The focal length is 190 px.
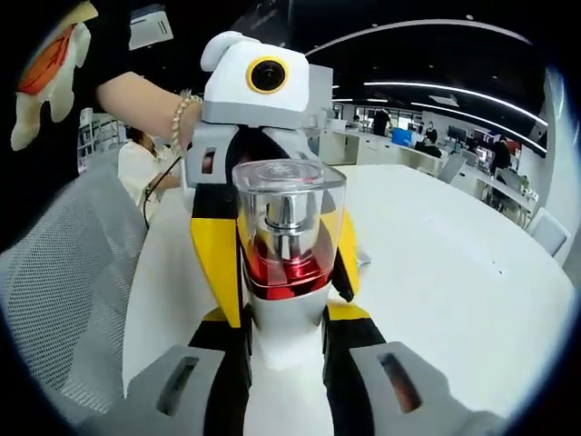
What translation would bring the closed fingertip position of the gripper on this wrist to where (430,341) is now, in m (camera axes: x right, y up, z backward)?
(0.150, -0.083, -0.009)

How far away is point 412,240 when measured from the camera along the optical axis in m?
0.31

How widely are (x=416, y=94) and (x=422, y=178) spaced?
5.61 metres

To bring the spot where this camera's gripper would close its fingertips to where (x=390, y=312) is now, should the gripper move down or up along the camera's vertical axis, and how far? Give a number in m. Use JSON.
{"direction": "down", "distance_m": 0.056}

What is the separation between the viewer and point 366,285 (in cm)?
22.6

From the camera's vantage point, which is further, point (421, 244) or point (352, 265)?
point (421, 244)

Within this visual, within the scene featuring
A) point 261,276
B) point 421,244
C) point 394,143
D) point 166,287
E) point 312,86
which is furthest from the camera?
point 312,86

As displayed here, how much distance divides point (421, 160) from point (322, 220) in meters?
2.89

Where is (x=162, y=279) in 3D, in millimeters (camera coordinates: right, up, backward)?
(-179, -87, -221)

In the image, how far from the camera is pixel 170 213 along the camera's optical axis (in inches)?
15.57

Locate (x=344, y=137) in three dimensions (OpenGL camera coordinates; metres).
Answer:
(1.152, 1.648, -3.539)

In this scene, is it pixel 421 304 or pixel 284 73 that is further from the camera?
pixel 421 304

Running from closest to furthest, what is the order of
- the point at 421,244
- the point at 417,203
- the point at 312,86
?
the point at 421,244, the point at 417,203, the point at 312,86

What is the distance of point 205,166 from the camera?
11.1cm

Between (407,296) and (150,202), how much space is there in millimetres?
906

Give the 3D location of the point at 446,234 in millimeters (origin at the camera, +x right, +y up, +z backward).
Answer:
(358, -37, -323)

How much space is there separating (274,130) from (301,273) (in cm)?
10.8

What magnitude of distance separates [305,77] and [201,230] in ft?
0.39

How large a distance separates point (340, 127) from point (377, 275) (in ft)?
12.74

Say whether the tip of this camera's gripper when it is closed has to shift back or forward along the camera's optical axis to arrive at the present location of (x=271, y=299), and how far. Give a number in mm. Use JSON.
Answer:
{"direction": "back", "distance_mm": 52}

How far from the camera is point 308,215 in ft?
0.22

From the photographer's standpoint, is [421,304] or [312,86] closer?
[421,304]

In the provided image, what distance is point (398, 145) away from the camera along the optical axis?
215.1cm

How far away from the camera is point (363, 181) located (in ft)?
2.04

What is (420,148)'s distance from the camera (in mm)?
2004

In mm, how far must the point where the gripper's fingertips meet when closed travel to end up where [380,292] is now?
144

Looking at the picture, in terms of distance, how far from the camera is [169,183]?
74.8 cm
